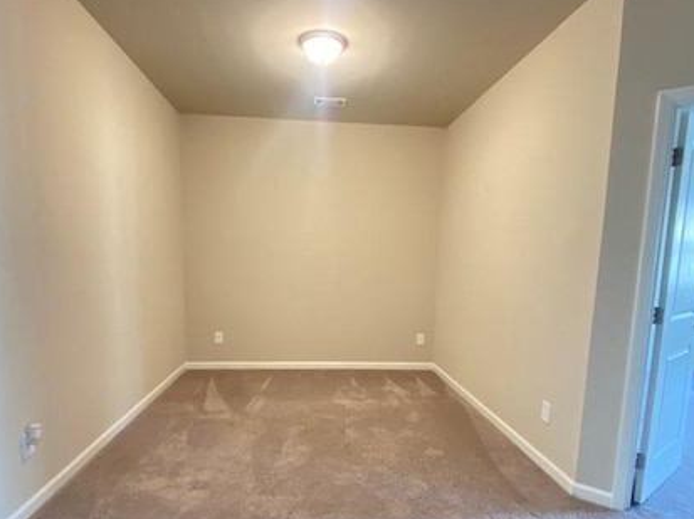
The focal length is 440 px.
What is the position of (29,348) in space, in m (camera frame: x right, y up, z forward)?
(-1.48, -0.42, 1.98)

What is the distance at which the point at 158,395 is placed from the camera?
143 inches

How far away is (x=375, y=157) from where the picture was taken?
4713 mm

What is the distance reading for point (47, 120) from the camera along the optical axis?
2.23m

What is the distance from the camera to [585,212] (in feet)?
7.73

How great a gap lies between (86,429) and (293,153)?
3.14m

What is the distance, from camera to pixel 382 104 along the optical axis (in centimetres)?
414

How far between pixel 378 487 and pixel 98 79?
291cm

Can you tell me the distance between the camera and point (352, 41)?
2953 mm

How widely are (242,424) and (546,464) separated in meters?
2.06

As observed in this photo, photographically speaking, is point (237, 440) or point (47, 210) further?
point (237, 440)

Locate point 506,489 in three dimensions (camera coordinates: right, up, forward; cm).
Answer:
(88, -128, 230)

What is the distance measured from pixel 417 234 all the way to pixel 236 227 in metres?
1.92

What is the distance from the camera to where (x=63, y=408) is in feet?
7.32

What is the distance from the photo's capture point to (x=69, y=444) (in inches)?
90.3

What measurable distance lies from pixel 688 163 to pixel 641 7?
738 millimetres

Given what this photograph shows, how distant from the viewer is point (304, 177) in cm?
465

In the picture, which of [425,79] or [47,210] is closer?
[47,210]

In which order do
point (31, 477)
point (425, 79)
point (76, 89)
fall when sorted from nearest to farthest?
point (31, 477) → point (76, 89) → point (425, 79)

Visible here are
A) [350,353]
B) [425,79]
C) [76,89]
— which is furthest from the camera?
[350,353]

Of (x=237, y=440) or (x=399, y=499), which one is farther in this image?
(x=237, y=440)

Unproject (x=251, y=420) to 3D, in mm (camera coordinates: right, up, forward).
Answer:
(-726, -1232, 3171)

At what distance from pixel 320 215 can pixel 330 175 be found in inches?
16.6
